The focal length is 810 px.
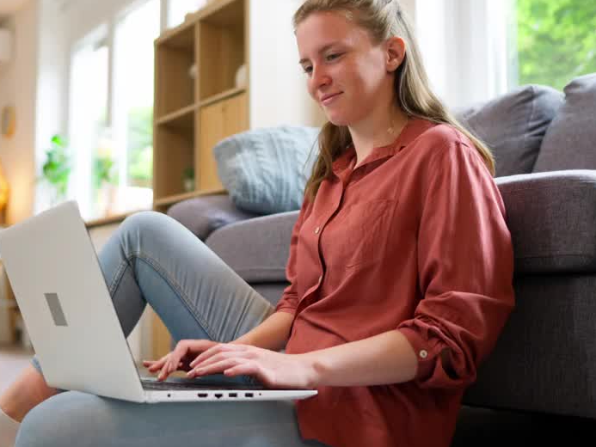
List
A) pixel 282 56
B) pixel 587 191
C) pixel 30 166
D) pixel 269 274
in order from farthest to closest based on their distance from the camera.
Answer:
pixel 30 166 → pixel 282 56 → pixel 269 274 → pixel 587 191

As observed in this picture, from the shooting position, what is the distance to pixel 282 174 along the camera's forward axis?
243cm

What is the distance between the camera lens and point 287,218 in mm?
1993

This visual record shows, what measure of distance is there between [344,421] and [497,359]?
380 mm

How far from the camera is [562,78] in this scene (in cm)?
265

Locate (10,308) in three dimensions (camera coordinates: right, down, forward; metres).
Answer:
(-2.09, 0.62, 5.69)

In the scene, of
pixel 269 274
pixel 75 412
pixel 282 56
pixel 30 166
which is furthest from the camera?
pixel 30 166

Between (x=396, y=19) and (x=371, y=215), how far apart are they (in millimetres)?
314

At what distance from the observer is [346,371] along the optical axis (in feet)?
3.13

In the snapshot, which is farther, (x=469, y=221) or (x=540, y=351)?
(x=540, y=351)

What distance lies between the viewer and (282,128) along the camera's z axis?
258 cm

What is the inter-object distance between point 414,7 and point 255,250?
1241 millimetres

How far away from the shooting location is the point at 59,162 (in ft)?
18.5

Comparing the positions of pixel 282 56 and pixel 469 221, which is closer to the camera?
pixel 469 221

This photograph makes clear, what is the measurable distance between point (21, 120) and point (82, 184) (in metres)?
0.81

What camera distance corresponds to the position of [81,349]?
0.99 m

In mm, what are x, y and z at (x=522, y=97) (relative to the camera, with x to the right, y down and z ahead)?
(542, -306, 2057)

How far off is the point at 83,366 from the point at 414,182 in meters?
0.49

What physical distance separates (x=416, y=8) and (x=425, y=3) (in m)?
0.05

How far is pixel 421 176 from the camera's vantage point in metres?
1.10

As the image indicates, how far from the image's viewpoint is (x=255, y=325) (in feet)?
4.30

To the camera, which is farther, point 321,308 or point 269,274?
point 269,274

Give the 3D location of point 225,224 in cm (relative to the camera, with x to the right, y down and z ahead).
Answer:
(-21, 0, 239)
